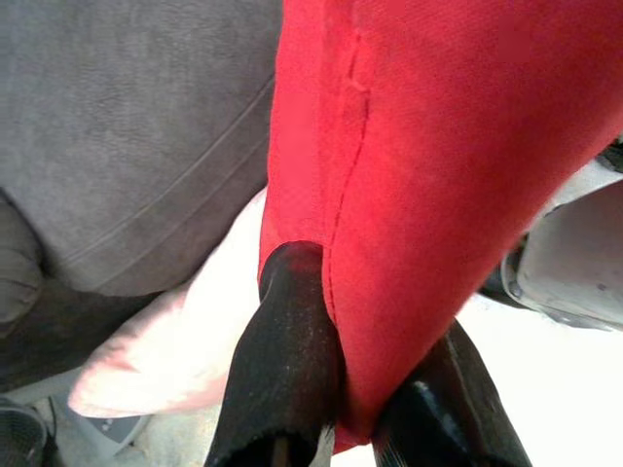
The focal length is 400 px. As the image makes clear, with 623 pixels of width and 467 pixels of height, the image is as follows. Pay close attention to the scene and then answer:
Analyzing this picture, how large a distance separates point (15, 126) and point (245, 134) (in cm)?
20.4

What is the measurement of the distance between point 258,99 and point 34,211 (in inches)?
8.77

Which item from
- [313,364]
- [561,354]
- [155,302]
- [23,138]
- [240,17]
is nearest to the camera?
[313,364]

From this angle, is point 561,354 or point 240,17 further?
point 561,354

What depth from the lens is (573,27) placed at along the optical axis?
0.050 meters

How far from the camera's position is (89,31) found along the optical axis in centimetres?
31.4

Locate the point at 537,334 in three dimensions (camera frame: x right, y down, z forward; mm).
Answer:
(304, 138, 541)

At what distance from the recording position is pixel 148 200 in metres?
0.343

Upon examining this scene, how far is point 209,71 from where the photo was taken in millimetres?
308

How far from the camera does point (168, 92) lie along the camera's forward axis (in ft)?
1.019

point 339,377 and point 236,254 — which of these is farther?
point 236,254

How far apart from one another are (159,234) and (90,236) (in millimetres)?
57

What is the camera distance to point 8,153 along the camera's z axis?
13.82 inches

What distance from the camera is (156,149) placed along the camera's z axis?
1.066 feet

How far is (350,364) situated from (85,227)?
0.353 meters

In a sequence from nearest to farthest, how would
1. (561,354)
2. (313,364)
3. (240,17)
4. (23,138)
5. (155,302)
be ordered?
(313,364) → (240,17) → (23,138) → (155,302) → (561,354)

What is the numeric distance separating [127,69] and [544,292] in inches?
13.93

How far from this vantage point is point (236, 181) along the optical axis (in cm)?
37.4

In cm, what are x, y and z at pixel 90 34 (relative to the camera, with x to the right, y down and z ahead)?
(-18.1, -16.0, 31.4)

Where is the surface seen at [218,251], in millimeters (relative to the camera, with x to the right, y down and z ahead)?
(-102, 18, 412)

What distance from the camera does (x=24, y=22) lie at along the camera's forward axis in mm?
339

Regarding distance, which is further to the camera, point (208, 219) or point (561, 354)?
point (561, 354)

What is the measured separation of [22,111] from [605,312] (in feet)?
1.494
